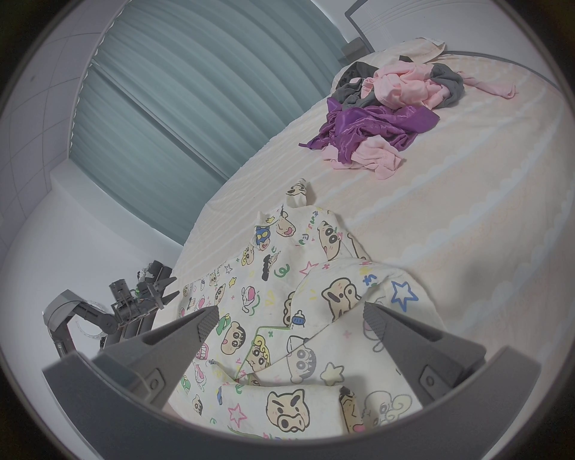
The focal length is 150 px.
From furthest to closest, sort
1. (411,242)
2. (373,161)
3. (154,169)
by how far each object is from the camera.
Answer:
(154,169) > (373,161) > (411,242)

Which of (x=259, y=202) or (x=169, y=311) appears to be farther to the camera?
(x=169, y=311)

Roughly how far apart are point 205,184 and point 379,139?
1.79m

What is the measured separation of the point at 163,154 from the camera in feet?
4.19

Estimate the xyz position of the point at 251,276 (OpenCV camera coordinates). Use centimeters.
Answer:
(-6.5, 8.5, 27.1)

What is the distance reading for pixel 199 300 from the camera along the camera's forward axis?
1.190 feet

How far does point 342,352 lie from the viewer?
0.11m

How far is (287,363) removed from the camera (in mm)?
141

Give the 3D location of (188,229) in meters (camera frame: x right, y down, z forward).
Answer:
(-1.423, 0.001, 2.016)

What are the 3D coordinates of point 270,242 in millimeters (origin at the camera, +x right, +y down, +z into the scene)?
(-31, 23, 286)

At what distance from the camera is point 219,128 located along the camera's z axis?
120.4cm

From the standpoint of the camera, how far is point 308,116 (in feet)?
2.46

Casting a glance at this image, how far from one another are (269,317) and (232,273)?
0.17 metres

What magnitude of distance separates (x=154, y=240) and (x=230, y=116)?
6.793 ft

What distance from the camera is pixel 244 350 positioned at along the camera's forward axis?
18.3 centimetres

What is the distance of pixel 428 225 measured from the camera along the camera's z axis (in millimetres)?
125

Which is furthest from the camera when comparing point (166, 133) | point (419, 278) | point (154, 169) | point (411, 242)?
point (154, 169)

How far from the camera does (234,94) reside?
1013 millimetres

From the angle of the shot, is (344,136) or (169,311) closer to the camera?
(344,136)

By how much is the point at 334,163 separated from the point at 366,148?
96 millimetres

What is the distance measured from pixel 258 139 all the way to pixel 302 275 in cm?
145.6

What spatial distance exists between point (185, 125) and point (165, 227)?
4.949ft

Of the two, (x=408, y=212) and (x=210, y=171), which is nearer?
(x=408, y=212)
